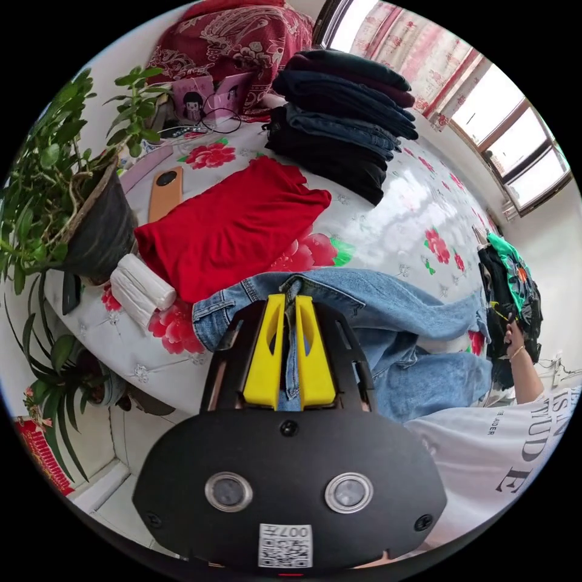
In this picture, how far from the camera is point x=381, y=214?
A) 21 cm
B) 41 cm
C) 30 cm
B
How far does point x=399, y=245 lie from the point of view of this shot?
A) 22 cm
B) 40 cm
B
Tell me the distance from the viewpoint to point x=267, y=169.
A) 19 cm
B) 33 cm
B
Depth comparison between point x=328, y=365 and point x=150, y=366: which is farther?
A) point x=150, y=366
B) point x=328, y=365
A
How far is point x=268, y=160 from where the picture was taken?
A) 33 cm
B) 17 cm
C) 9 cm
A
